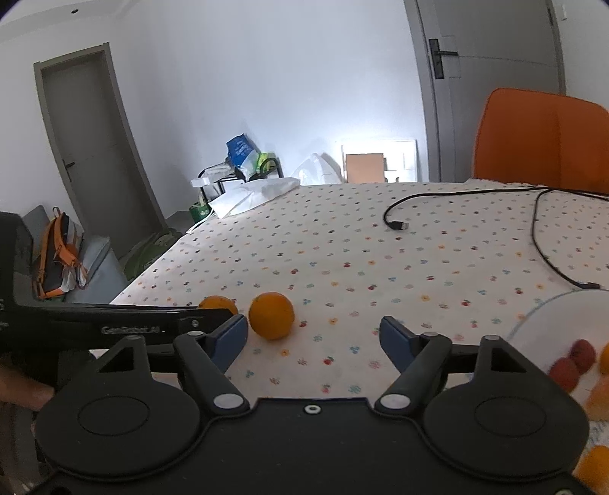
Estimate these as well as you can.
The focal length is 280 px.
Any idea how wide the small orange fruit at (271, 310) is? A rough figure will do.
It's about 4cm across.

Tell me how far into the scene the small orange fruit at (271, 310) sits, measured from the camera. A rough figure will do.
Maybe 22cm.

